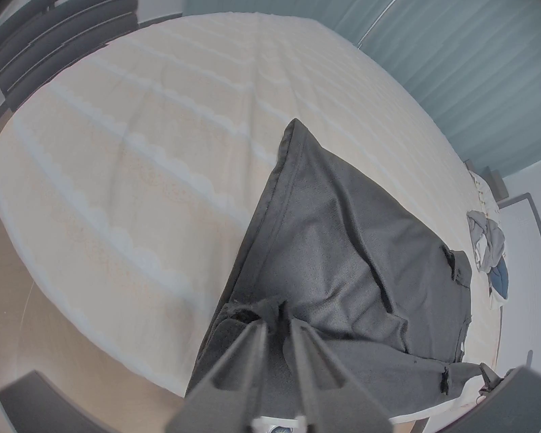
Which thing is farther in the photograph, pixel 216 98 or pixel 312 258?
pixel 216 98

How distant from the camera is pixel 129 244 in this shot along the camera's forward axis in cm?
11.3

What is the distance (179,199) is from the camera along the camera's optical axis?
13.9 cm

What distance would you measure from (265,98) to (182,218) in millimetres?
199

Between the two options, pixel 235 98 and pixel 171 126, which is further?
pixel 235 98

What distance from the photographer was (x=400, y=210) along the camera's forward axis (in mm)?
231

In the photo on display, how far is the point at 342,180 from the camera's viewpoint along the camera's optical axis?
199mm

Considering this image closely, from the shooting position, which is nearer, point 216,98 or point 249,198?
point 249,198

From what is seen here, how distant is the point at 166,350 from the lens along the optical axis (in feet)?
0.31

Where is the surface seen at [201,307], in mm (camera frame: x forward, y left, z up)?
(116, 53, -67)

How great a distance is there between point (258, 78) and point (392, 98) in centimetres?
57.4

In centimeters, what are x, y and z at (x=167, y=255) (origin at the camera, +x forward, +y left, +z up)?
(12.1, 7.8, -2.8)

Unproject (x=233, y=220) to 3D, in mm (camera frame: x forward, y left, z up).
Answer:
(149, 32, -3)

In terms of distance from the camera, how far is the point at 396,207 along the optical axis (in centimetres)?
23.0

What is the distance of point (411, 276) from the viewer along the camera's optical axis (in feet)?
0.63

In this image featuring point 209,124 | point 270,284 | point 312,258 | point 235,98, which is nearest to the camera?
point 270,284

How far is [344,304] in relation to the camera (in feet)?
0.47

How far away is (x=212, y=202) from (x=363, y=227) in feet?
0.54

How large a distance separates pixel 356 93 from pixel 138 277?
519 mm

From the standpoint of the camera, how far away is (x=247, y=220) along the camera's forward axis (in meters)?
0.15

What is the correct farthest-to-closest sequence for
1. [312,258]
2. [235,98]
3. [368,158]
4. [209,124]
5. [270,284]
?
[368,158] > [235,98] > [209,124] > [312,258] > [270,284]

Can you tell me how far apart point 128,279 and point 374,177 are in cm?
32.2

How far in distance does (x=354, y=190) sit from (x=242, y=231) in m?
0.15
